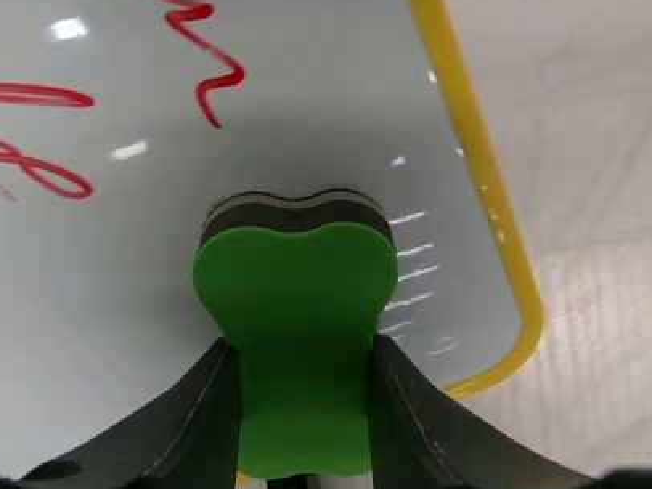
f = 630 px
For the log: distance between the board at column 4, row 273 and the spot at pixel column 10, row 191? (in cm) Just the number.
2
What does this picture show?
A gripper holds a green eraser over a yellow-edged whiteboard that has red marker strokes on it.
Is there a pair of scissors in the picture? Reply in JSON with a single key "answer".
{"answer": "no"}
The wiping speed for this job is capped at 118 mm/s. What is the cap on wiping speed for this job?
The wiping speed is capped at 118 mm/s.
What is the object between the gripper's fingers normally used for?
Wiping marker off a whiteboard
